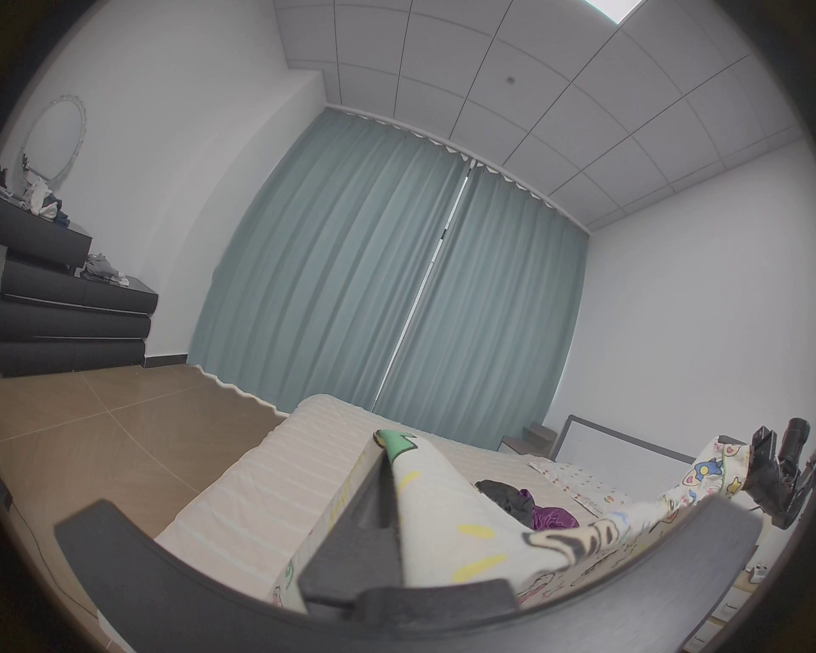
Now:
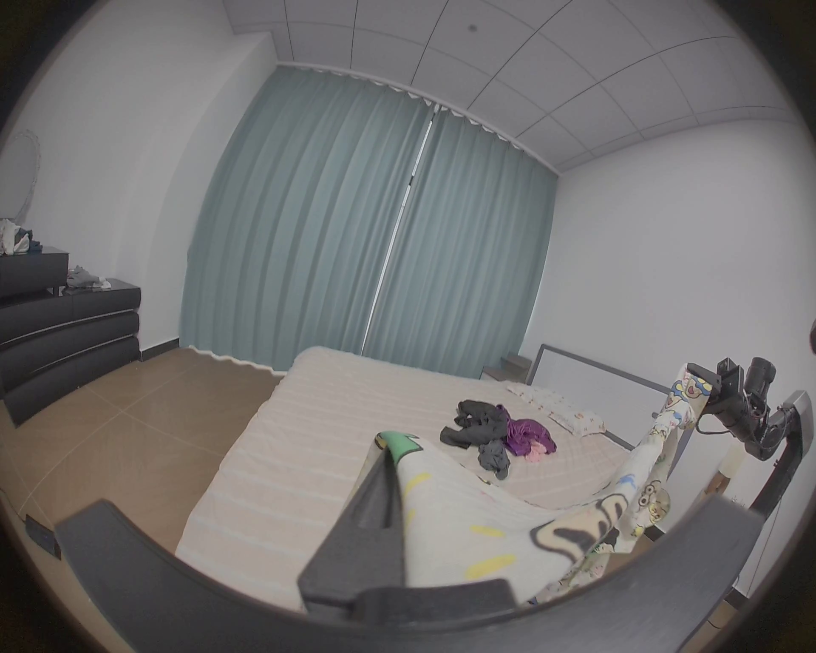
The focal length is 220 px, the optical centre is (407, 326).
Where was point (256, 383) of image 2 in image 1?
[255, 420]
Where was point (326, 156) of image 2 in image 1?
[362, 202]
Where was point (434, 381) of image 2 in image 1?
[449, 451]
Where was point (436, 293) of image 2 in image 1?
[460, 353]
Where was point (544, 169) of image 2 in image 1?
[575, 230]
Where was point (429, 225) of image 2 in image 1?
[458, 281]
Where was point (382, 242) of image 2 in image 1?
[409, 294]
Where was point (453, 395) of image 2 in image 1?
[469, 470]
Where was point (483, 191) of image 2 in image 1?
[514, 250]
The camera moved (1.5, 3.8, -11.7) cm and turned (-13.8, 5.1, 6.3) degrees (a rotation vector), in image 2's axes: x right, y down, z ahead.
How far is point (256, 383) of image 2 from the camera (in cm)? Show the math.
Match in image 1: (255, 420)
Lens distortion: too large to triangulate
Depth ≈ 145.8 cm
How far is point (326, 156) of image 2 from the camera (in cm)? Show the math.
Match in image 1: (362, 202)
Lens distortion: too large to triangulate
Depth ≈ 147.4 cm
